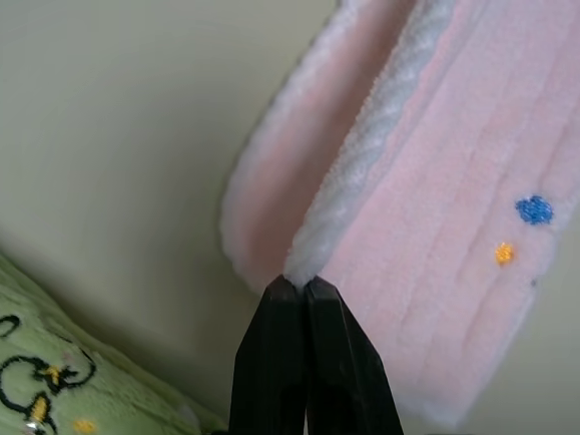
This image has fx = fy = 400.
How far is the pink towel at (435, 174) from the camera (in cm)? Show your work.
Actual span ≈ 12.8 cm
Opposite edges: (282, 91), (556, 239)
Span in pixels = sqrt((556 - 282)^2 + (239 - 91)^2) = 311 px
Distance from the camera = focal length * actual span / span in pixels = 400 * 12.8 / 311 = 16.5 cm
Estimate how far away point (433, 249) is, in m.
0.159
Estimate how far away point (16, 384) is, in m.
0.148
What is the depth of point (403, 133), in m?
0.155
